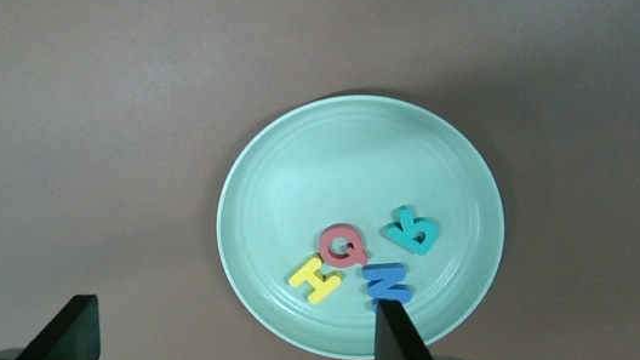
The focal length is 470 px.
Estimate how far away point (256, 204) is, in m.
0.357
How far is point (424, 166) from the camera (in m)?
0.337
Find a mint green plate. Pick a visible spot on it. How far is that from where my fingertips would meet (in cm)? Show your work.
Where the fingertips would meet: at (238, 322), depth ≈ 16.4 cm
Mint green plate: at (349, 158), depth ≈ 34.3 cm
Forward = object depth − fingertip depth = 34.3 − 16.4 = 17.9 cm
Right of the fingertips ≈ 7.0 cm
Down from the fingertips ≈ -5.2 cm
Straight-line distance = √(forward² + right² + down²) = √(17.9² + 7.0² + (-5.2)²) = 19.9 cm
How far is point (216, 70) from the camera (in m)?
0.344
